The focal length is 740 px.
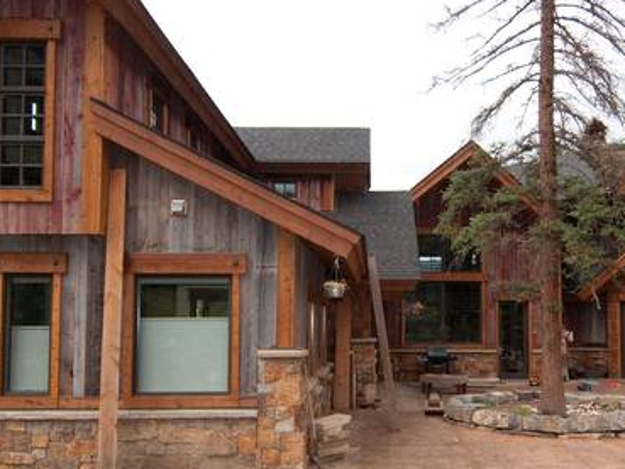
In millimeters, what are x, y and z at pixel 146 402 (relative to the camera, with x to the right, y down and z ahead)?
(-2047, 2100, 9380)

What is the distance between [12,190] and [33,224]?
496 mm

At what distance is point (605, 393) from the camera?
17572 millimetres

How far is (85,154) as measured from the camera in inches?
377

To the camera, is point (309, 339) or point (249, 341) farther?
point (309, 339)

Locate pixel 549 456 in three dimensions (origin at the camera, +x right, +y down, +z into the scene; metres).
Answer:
(3.47, 3.25, 10.41)

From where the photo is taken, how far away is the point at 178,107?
12774mm

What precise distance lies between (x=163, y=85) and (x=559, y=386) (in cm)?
839

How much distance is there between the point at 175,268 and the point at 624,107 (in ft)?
27.1

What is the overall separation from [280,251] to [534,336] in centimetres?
1359

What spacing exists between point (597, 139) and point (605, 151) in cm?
55

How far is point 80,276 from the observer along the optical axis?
9.75 m

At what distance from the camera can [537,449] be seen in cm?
1099

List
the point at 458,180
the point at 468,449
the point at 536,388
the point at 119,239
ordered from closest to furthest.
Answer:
the point at 119,239
the point at 468,449
the point at 458,180
the point at 536,388

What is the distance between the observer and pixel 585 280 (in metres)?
17.4

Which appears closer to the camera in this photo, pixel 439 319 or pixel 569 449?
pixel 569 449

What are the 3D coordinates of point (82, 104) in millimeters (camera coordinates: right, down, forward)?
(-2850, -1615, 9693)

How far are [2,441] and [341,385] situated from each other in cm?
729

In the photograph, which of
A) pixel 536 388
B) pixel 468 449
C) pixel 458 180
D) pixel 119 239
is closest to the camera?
pixel 119 239

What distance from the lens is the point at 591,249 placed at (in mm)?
12037

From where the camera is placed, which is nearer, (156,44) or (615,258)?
(156,44)

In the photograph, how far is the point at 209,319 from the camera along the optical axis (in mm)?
9569

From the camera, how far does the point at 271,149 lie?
20.2 meters
